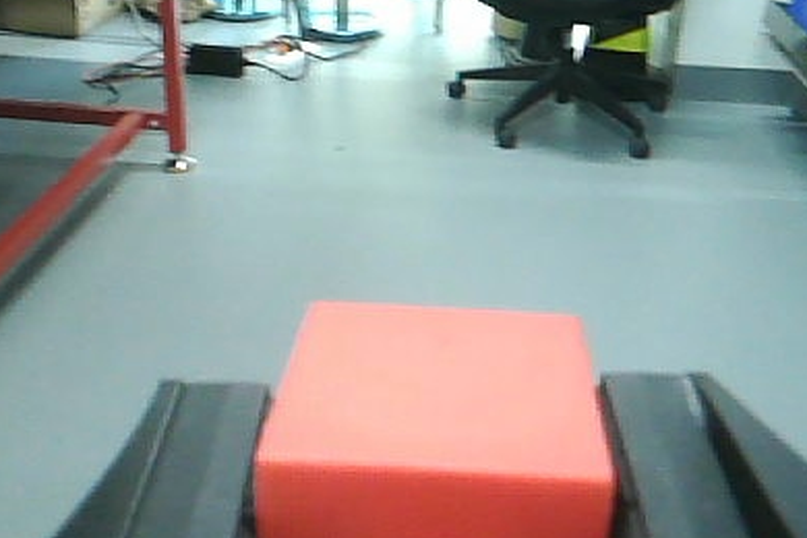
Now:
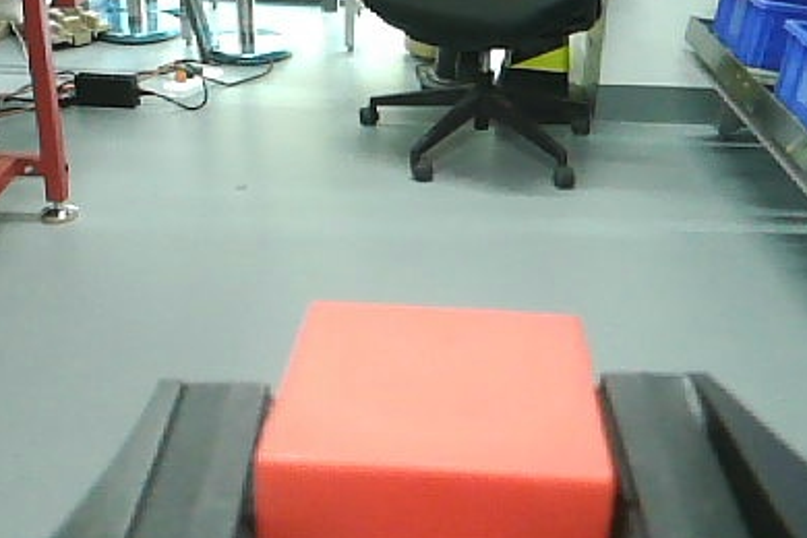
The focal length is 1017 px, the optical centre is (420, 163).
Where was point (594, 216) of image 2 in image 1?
[668, 184]
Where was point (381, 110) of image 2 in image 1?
[468, 83]
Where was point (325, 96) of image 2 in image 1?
[415, 71]
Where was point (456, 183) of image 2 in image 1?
[537, 150]
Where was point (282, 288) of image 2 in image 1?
[379, 234]
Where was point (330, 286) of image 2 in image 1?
[422, 234]
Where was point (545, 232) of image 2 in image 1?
[621, 196]
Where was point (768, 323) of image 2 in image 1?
out of view
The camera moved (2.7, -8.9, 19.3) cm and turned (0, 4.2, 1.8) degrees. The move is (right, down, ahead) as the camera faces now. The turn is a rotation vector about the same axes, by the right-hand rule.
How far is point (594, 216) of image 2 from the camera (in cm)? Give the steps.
In image 1: (668, 184)
Lens distortion: small
With the camera's turn undone = (668, 184) rotated by (0, -4.2, -1.8) degrees = (591, 177)
Parallax in y = 177 - 216 = -39 px
Pixels from centre = 177 - 163 = 14 px
Depth = (focal length * move down - pixels from centre * move ahead) / parallax = (1017 * (-8.9) - 14 * 19.3) / (-39) = (-9051.3 - 270.2) / (-39) = -9321.5 / (-39) = 239.0 cm
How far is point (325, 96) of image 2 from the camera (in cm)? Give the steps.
In image 1: (415, 71)
Lens distortion: small
With the camera's turn undone = (415, 71) rotated by (0, -4.2, -1.8) degrees = (337, 72)
Parallax in y = 72 - 96 = -24 px
Pixels from centre = 72 - 163 = -91 px
Depth = (focal length * move down - pixels from centre * move ahead) / parallax = (1017 * (-8.9) - (-91) * 19.3) / (-24) = (-9051.3 - (-1756.3)) / (-24) = -7295 / (-24) = 304.0 cm
